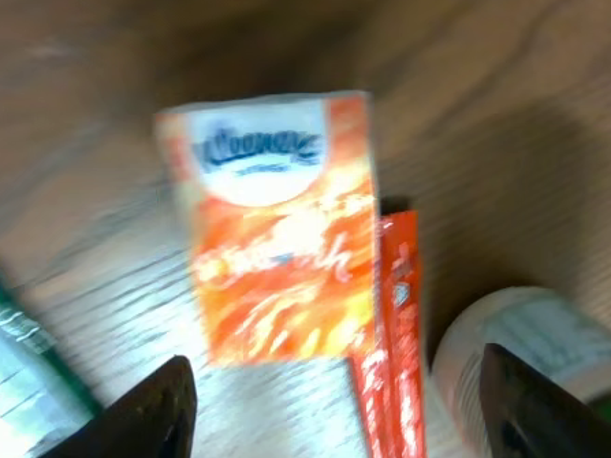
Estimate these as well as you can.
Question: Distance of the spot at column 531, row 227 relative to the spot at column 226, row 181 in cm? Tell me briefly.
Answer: ~11.8 cm

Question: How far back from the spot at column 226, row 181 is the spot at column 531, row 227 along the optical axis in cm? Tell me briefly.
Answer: by 5.2 cm

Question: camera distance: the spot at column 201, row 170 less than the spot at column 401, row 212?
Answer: yes

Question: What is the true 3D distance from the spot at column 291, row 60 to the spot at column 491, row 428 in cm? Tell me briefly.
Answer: Just about 10.9 cm.

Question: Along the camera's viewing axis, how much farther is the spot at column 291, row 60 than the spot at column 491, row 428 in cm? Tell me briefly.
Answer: Close to 4.3 cm.

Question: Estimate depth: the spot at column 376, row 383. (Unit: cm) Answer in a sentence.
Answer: The spot at column 376, row 383 sits about 16.6 cm away.

